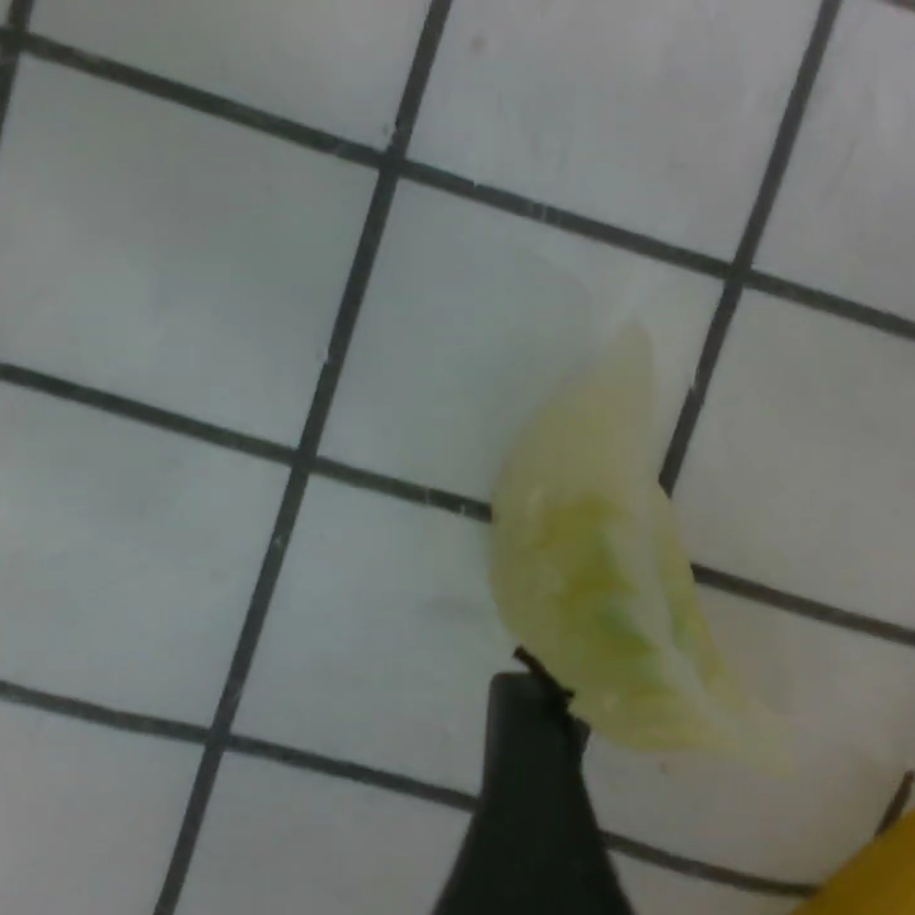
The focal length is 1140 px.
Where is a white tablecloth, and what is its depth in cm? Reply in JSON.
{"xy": [112, 253], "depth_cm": 14.2}
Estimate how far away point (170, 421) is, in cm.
14.6
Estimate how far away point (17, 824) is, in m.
0.150
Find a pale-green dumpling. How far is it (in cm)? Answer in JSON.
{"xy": [606, 599], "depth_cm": 15.4}
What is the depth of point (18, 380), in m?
0.143
